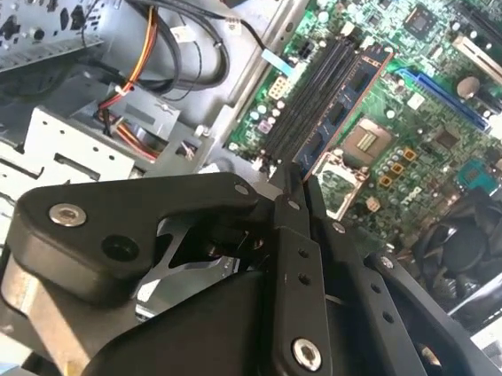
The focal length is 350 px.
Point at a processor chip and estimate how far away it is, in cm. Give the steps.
Pixel: (420, 21)
Endpoints: (410, 14), (430, 30)
Size in the image = √((430 − 410)² + (30 − 14)²) = 26 px
Physical size ≈ 2.3 cm
Depth = focal length × physical size ÷ size in the image = 350 × 2.3 ÷ 26 = 31.0 cm
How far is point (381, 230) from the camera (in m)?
0.416
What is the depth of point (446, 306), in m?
0.288
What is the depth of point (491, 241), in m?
0.284
